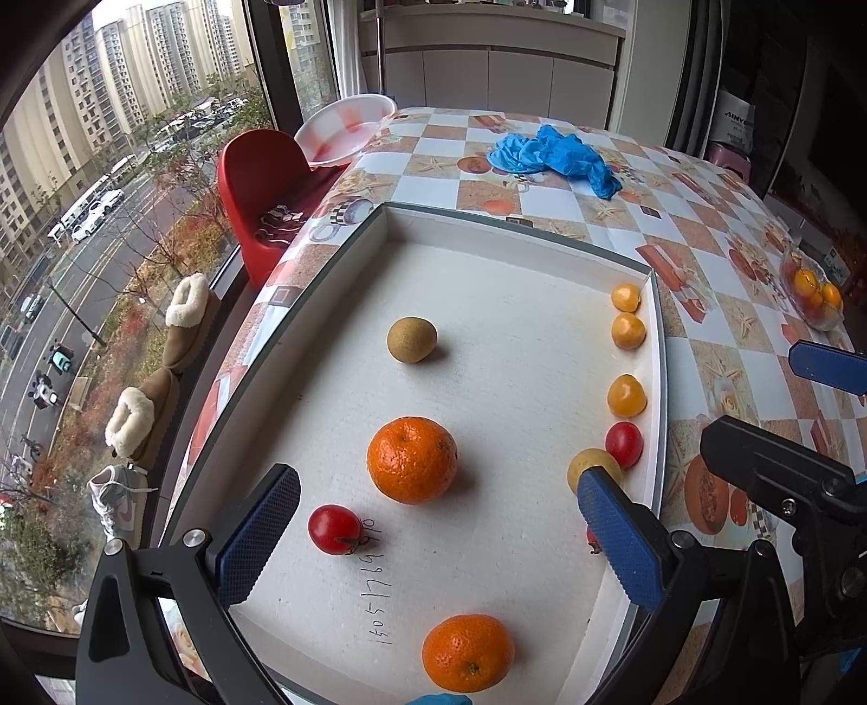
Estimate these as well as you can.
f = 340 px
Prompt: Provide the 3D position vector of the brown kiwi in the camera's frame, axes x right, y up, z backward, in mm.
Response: [-13, 17, -178]

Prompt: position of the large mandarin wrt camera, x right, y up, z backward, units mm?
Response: [-10, -35, -128]

